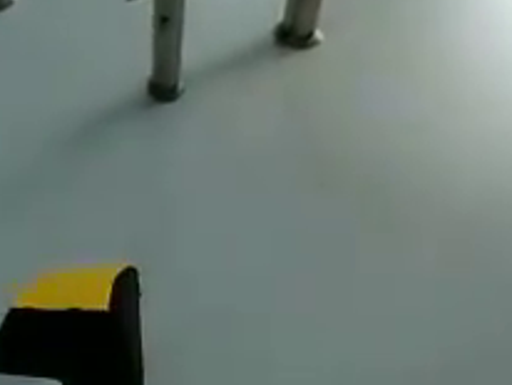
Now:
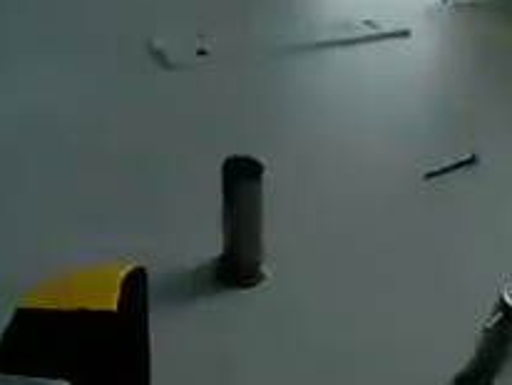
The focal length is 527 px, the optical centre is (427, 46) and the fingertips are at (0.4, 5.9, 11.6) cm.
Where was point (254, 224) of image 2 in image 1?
out of view
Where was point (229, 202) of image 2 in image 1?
out of view
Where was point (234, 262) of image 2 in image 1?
out of view
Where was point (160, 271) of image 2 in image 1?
out of view
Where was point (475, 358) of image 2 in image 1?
[154, 54]
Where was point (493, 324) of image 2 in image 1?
[151, 2]
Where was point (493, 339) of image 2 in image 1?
[154, 20]
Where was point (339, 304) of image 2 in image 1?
[66, 23]
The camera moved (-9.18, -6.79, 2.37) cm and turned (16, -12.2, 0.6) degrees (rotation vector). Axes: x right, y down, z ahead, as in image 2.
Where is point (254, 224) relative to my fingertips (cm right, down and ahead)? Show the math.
Same point in image 1: out of view, so can't triangulate
Depth ≈ 21.8 cm
Right of the camera ≈ -7.8 cm
Down from the camera ≈ 8.0 cm
From the fingertips = (right, down, depth) − fingertips = (-7.8, 8.0, 21.8) − (0.4, 5.9, 11.6) = (-8.2, 2.1, 10.2) cm
Is that point where the fingertips would close? no
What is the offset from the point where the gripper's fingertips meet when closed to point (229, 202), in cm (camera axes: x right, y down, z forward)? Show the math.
Same point in image 1: out of view, so can't triangulate
Depth ≈ 21.0 cm
Right of the camera ≈ -8.6 cm
Down from the camera ≈ 6.8 cm
From the fingertips = (right, down, depth) − fingertips = (-8.6, 6.8, 21.0) − (0.4, 5.9, 11.6) = (-9.0, 0.9, 9.4) cm
Is that point where the fingertips would close? no
